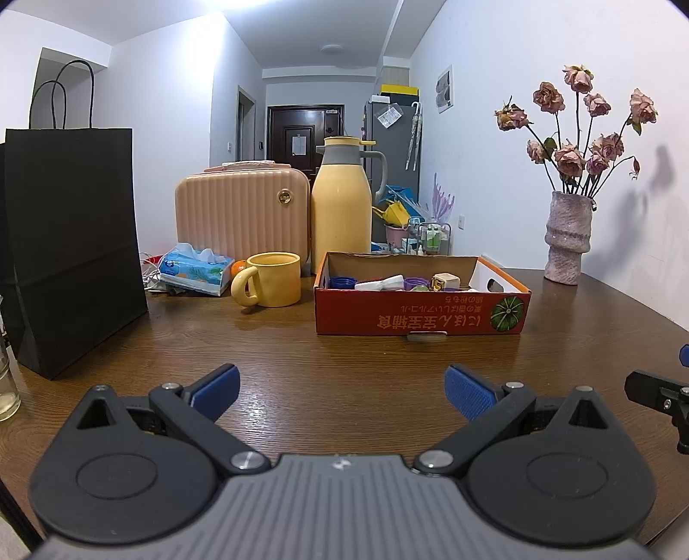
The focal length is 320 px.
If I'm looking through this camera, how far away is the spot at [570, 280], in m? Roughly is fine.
0.70
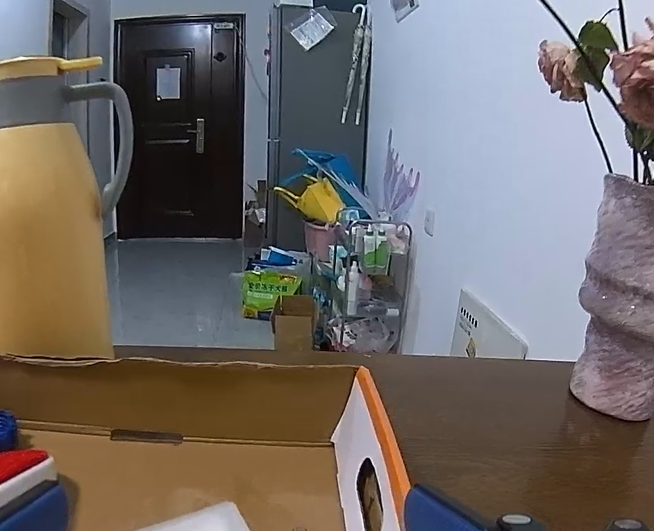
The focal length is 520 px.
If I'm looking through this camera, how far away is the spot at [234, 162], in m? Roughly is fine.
4.50
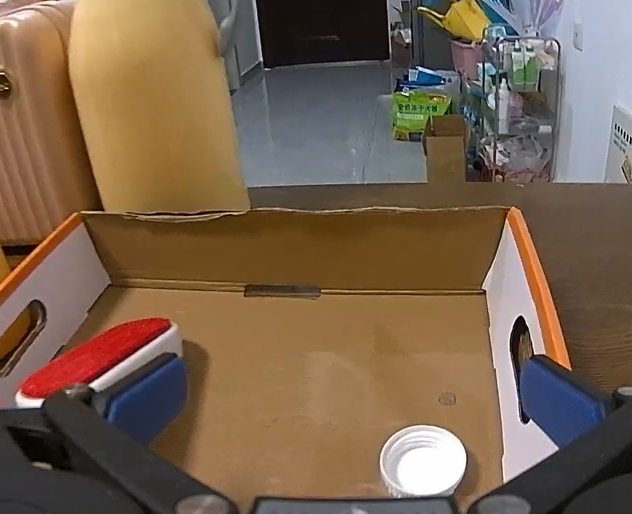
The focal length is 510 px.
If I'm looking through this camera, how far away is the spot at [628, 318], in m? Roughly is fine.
0.31
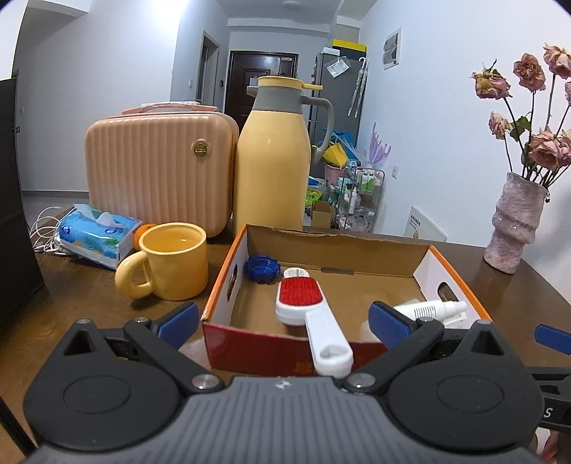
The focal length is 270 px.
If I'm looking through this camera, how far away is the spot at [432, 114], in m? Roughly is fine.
1.25
